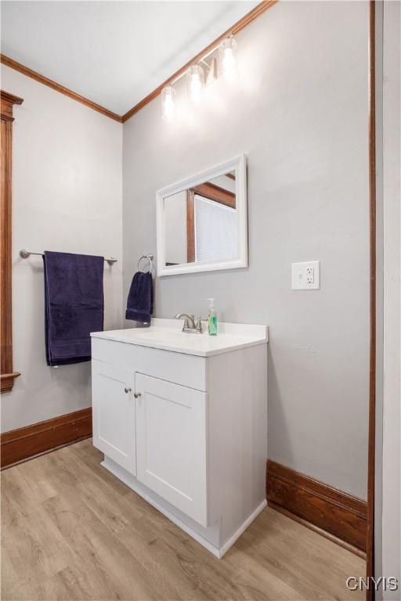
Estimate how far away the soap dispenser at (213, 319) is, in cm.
149.1
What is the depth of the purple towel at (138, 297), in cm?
194.1
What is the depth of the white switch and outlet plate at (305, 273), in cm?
123.8
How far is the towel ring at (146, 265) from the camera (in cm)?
202.9
